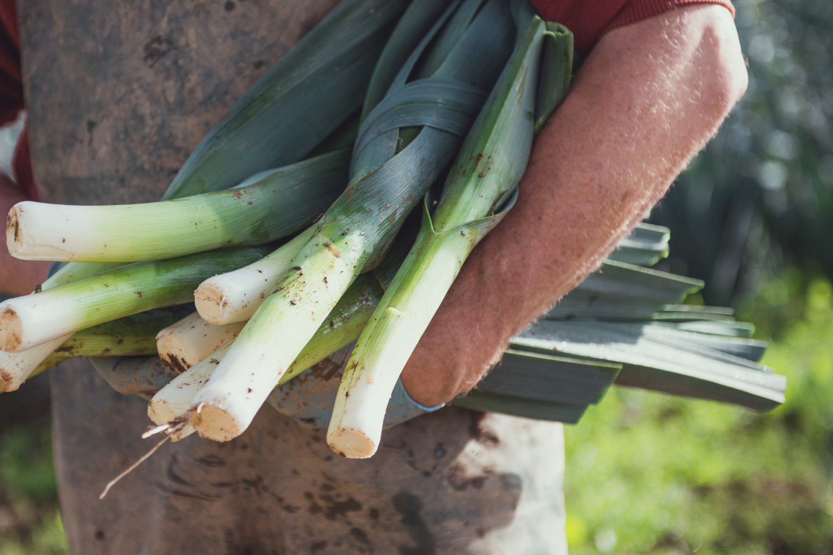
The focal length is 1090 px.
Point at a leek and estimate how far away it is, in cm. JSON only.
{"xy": [366, 200], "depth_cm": 60.5}
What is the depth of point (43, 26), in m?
0.764
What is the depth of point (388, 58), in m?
0.708
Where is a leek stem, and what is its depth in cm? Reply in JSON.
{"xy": [181, 218], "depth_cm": 59.2}
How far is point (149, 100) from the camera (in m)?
0.730
